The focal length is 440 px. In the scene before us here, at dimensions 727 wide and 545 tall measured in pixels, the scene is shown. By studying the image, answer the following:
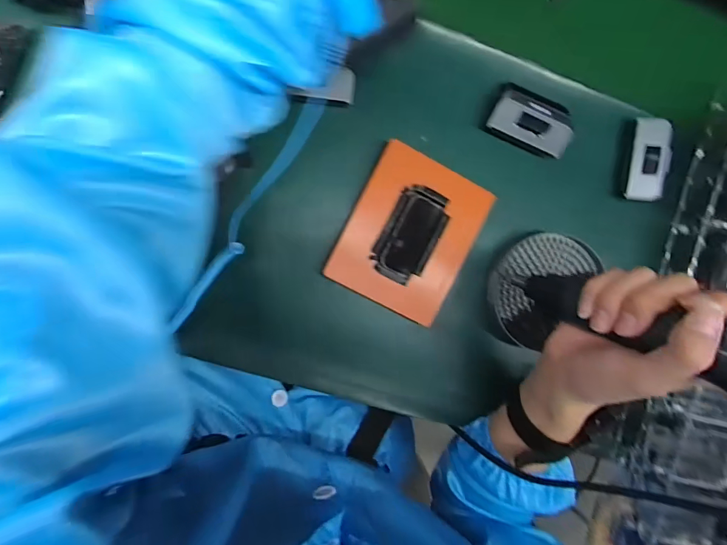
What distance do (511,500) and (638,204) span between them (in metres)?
0.30

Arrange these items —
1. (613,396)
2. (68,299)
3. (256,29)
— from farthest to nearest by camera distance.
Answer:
(613,396), (256,29), (68,299)

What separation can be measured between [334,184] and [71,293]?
246 millimetres

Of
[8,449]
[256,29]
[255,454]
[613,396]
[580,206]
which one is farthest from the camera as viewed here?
[580,206]

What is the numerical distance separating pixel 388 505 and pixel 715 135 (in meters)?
0.46

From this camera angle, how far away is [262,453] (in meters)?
0.38

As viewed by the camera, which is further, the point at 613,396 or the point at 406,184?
the point at 406,184

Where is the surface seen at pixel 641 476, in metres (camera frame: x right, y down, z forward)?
(0.260, 0.190, 0.410)

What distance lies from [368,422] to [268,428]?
12.1 cm

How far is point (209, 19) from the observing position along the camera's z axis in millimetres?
221

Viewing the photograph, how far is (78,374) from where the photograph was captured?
0.577 ft

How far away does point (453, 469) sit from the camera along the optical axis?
436 millimetres

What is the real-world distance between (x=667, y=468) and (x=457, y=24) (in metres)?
0.57

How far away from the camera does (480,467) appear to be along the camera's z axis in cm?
40.4

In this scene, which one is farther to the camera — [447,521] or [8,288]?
[447,521]

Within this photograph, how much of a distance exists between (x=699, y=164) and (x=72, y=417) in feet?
1.73

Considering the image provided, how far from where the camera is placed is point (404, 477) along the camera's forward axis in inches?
20.68

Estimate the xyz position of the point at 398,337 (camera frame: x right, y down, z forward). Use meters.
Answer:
(0.032, 0.060, 0.400)

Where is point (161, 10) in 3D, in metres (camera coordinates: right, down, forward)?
(-0.100, -0.130, 0.218)

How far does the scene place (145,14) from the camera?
218mm

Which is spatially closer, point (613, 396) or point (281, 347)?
point (613, 396)

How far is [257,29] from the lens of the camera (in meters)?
0.23

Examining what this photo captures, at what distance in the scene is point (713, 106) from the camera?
41.5cm
